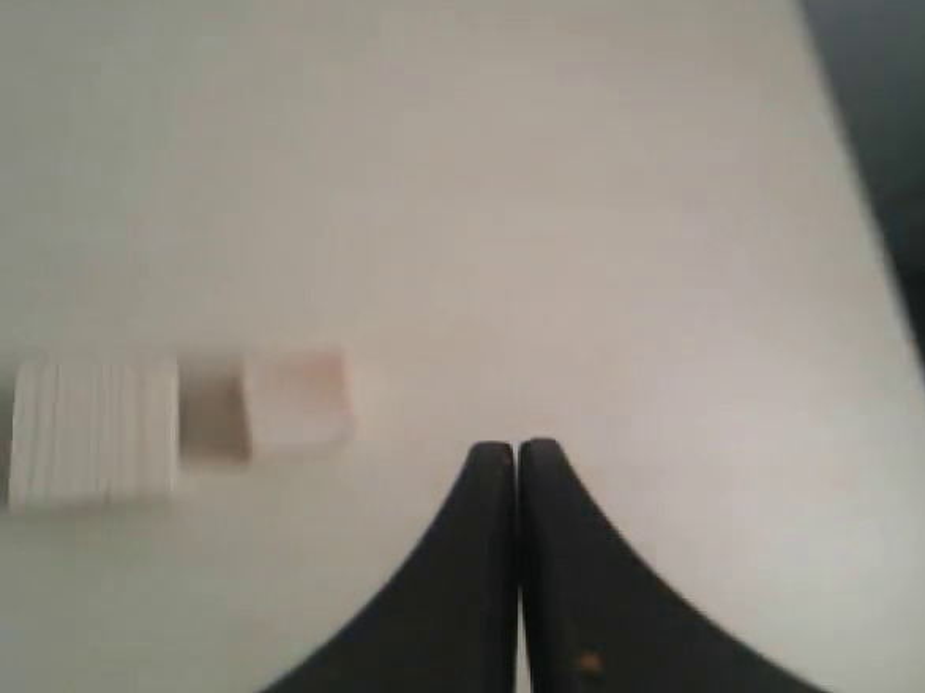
Rotate the picture 90 degrees clockwise. Does the larger cube @ (95,430) end up above or below the smaller cube @ (295,403)?
A: below
B: above

B

As the camera sees it, on which side, right or left, is the larger cube @ (95,430) free to be touched without a sideways swipe also catching the smaller cube @ (295,403)?
A: left
B: right

A

